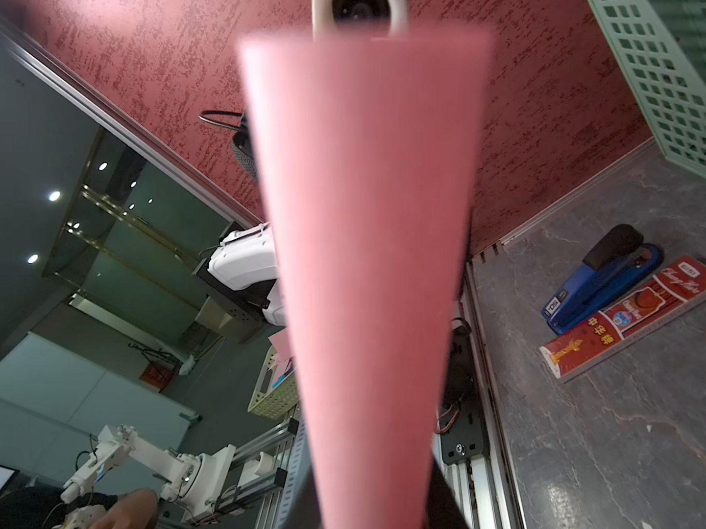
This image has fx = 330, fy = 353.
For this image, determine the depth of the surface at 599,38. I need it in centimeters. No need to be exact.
It's 48 centimeters away.

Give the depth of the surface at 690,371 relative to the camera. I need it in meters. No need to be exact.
0.32 meters.

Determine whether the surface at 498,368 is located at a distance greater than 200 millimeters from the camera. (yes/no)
yes

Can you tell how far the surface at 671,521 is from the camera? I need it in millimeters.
It's roughly 278 millimeters from the lens.

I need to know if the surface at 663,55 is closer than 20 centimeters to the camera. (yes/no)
no

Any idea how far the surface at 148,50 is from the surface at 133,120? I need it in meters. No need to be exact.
Best guess: 0.14 meters.

